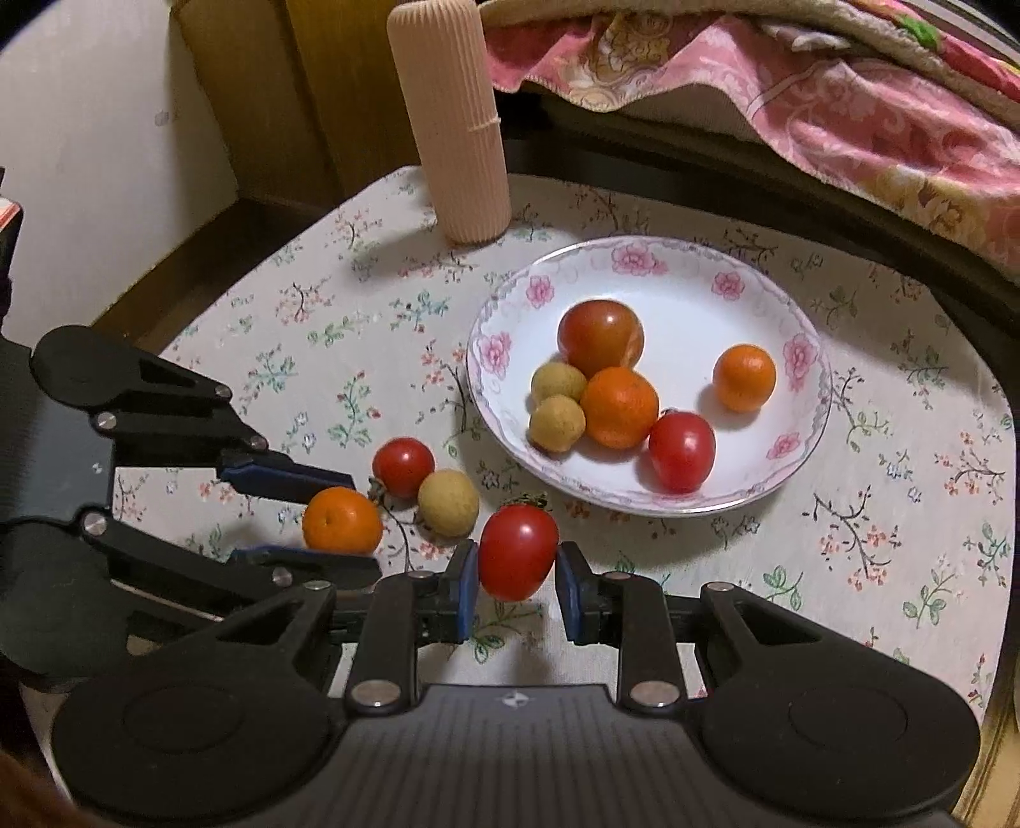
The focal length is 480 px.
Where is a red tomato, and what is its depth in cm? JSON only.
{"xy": [518, 544], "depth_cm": 14.3}
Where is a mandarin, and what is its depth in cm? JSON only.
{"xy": [618, 400], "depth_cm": 19.7}
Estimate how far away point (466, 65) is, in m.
0.216
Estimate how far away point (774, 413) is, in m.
0.208
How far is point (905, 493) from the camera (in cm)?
18.2
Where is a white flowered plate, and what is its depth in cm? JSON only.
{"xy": [695, 300], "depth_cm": 25.8}
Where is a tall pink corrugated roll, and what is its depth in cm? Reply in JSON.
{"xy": [437, 41], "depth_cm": 19.9}
